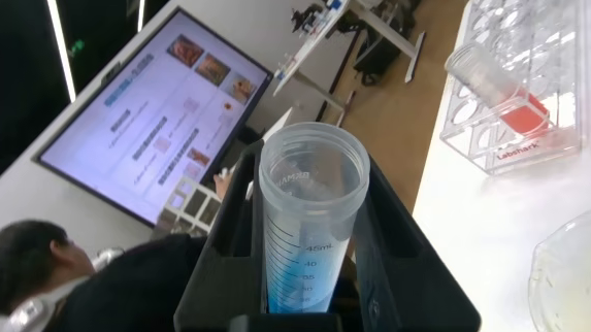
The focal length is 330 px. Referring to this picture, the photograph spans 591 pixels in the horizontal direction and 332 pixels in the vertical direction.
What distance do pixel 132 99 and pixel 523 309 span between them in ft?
9.645

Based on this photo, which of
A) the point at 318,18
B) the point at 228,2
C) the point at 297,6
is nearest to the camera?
the point at 318,18

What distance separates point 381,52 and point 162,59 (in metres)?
1.886

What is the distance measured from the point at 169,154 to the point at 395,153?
1.756 m

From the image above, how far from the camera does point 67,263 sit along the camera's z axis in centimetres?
75.3

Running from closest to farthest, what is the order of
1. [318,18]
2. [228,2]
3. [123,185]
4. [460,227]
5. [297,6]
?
[460,227], [123,185], [318,18], [228,2], [297,6]

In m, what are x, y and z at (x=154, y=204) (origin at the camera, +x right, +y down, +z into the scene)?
(-1.095, 0.299, 2.516)

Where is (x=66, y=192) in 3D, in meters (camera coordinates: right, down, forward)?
(-1.824, 0.209, 2.536)

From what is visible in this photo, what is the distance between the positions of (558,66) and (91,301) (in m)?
0.811

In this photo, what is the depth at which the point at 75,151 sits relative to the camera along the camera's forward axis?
2.398m

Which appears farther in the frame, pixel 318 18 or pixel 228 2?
pixel 228 2

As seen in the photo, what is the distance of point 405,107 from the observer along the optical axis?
224.4 centimetres

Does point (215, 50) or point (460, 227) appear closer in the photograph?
point (460, 227)

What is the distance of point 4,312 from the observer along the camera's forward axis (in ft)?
2.267

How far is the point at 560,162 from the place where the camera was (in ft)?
0.964

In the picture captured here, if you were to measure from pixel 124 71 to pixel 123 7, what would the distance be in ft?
9.776

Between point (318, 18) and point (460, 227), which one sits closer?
point (460, 227)

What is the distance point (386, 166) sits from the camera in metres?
2.030

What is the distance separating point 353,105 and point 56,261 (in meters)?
2.785

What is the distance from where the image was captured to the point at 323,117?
3884 mm

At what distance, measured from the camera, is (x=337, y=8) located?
91.19 inches

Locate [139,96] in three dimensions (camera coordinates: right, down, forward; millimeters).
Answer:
(-1305, -584, 2715)

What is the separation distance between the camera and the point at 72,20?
14.076 ft
